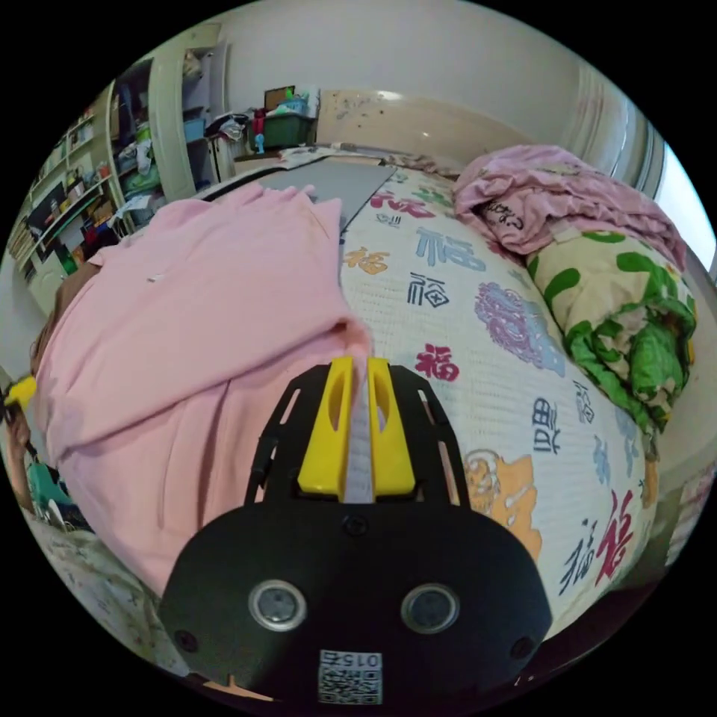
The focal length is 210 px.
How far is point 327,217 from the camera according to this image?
0.313m

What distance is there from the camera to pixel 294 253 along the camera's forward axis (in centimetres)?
27.9

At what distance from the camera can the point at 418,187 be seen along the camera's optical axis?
657 millimetres

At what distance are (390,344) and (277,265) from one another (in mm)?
190

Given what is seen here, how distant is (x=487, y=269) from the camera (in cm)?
35.3

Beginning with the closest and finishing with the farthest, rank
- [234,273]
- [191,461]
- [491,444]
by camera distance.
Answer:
[191,461] < [491,444] < [234,273]

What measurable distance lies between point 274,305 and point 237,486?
0.616 ft

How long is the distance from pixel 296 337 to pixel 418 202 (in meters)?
0.633

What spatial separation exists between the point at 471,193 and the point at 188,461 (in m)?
0.798

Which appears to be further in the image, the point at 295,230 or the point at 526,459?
the point at 295,230

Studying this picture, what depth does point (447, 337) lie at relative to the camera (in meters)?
0.245

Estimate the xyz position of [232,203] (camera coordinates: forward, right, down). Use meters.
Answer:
(0.395, -0.315, -0.416)

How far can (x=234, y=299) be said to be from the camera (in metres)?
0.227

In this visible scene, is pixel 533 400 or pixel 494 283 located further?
pixel 494 283

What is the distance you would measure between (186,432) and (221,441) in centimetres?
3.6

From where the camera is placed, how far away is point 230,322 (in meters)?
0.210

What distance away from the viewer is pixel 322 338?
210 millimetres

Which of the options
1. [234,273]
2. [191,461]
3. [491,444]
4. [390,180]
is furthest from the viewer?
[390,180]

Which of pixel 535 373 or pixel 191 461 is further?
pixel 535 373

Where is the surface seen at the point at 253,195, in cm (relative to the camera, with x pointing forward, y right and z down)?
(41.1, -26.7, -44.6)

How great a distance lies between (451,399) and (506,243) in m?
0.496

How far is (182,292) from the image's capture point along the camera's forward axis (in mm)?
227

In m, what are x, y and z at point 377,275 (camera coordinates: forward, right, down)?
(0.291, 0.033, -0.130)
